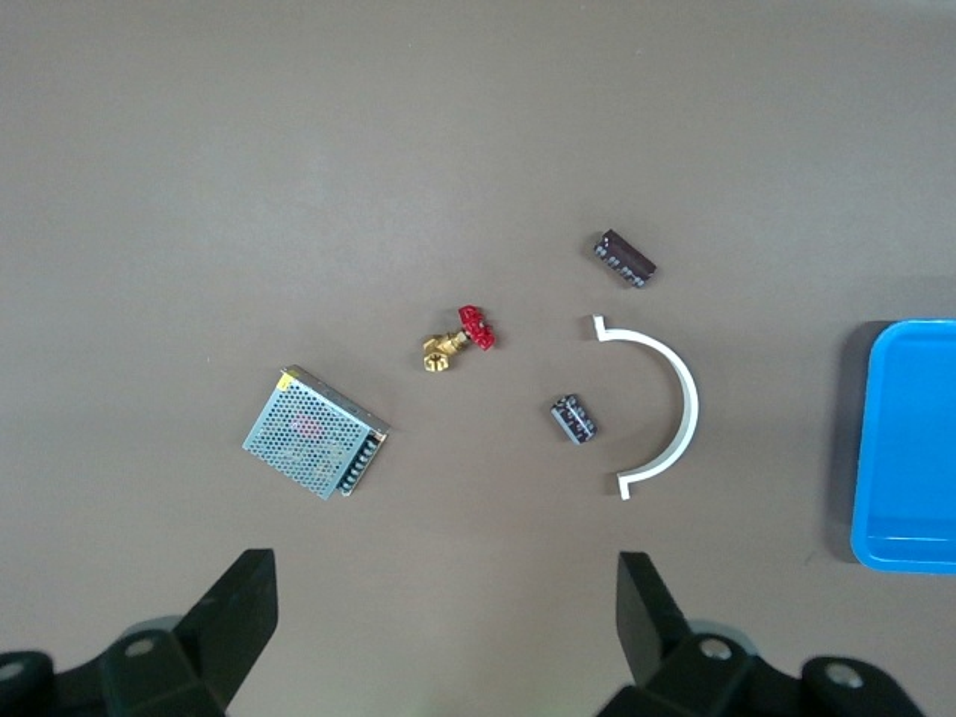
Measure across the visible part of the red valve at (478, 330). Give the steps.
Actual size ≈ 5.0 cm
Edges: (463, 306), (489, 347)
Size in pixels = √((489 - 463)² + (347 - 306)²) = 49 px
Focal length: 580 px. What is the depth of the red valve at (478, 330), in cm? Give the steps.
Depth = focal length · actual size / size in pixels = 580 · 5.0 / 49 = 59.2 cm
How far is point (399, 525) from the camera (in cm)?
66.4
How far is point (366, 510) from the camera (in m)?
0.664
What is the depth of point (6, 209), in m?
0.638
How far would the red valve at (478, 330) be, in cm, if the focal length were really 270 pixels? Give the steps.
Depth = focal length · actual size / size in pixels = 270 · 5.0 / 49 = 27.6 cm
